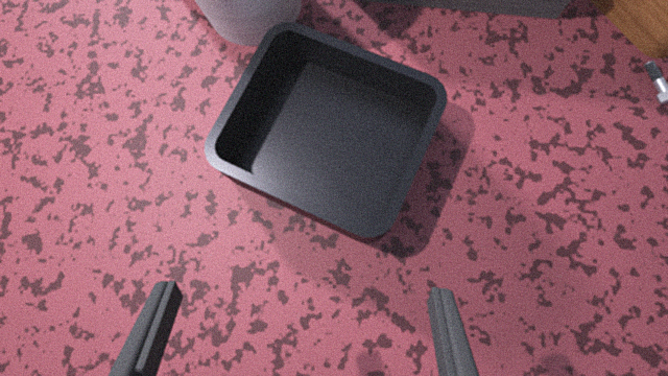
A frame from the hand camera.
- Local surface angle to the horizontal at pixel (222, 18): 86 deg
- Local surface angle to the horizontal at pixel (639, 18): 90 deg
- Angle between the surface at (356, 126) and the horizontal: 0 deg
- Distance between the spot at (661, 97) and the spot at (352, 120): 8 inches
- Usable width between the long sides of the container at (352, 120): 3 inches
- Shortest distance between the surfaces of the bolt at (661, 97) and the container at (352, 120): 5 inches
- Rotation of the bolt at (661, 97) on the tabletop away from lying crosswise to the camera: 73 deg
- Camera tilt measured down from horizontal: 77 deg
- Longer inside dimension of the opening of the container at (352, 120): 4 inches
